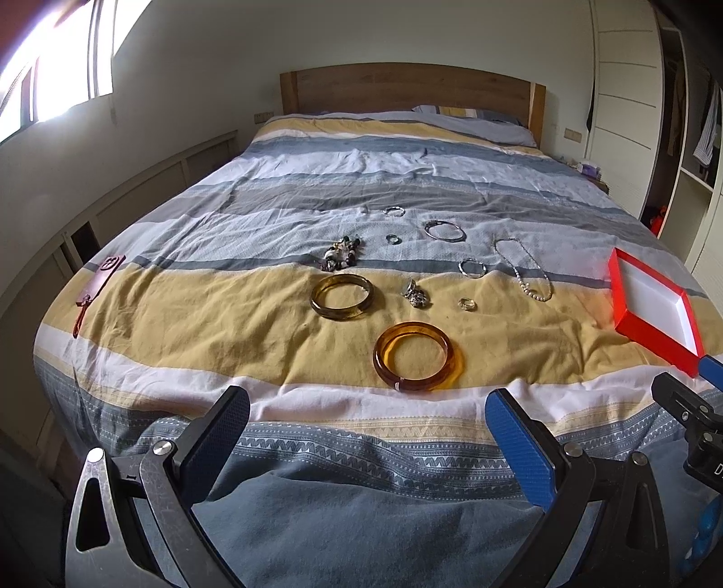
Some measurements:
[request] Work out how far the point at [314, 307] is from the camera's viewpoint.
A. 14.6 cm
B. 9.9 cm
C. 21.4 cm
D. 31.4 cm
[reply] D
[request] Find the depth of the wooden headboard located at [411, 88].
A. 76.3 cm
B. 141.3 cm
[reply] B
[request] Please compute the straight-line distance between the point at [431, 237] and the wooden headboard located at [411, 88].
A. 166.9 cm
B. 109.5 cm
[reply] A
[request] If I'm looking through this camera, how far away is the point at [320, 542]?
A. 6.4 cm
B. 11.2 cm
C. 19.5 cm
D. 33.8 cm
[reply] B
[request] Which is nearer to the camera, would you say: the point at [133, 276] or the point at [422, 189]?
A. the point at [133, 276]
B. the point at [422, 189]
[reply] A
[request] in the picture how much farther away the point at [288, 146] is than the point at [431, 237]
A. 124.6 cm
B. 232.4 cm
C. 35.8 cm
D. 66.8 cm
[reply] D
